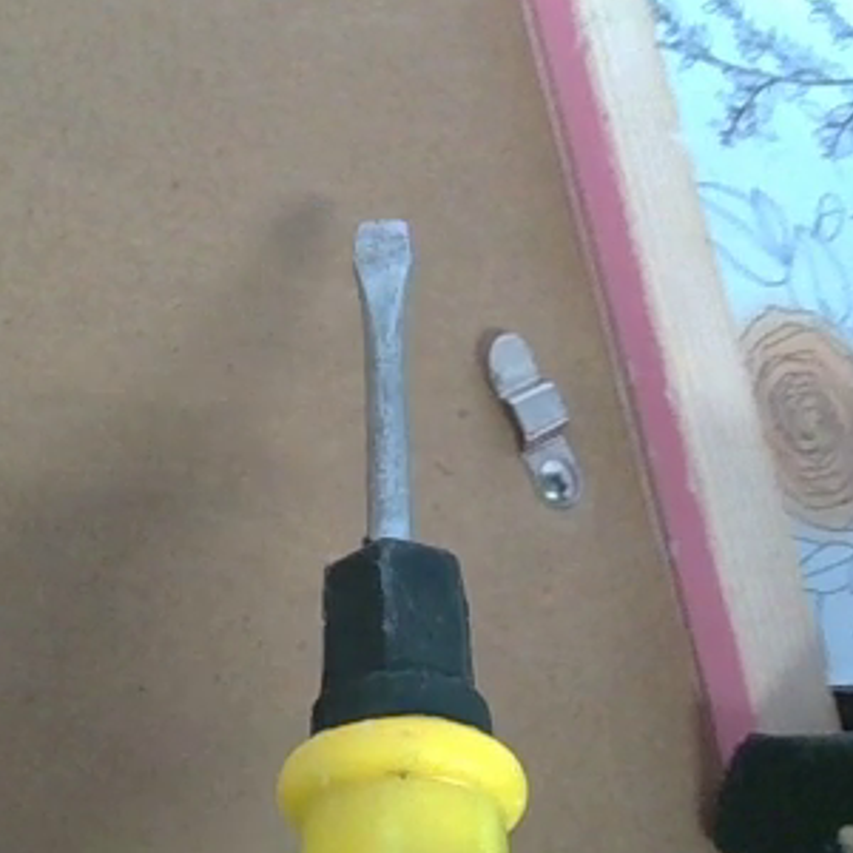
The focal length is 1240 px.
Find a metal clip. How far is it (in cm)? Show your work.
Pixel: (538, 410)
Edge pixels: (499, 330), (575, 501)
Span in pixels = √((575 − 499)² + (501 − 330)²) = 187 px
Real span ≈ 2.5 cm
Distance from the camera = focal length × real span ÷ span in pixels = 1240 × 2.5 ÷ 187 = 16.6 cm
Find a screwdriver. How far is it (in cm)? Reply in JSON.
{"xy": [405, 786], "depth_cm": 8.8}
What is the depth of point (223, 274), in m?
0.145
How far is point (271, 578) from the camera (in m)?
0.139
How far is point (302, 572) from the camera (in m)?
0.142
